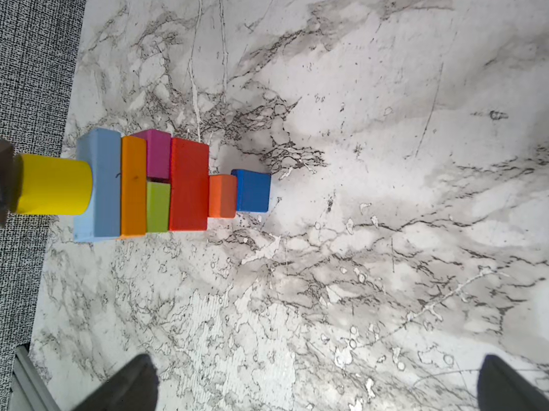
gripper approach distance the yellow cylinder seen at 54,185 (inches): 4
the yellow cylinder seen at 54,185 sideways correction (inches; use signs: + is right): -5
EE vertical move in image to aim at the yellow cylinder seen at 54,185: up
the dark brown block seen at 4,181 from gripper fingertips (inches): 7
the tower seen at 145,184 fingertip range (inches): 7
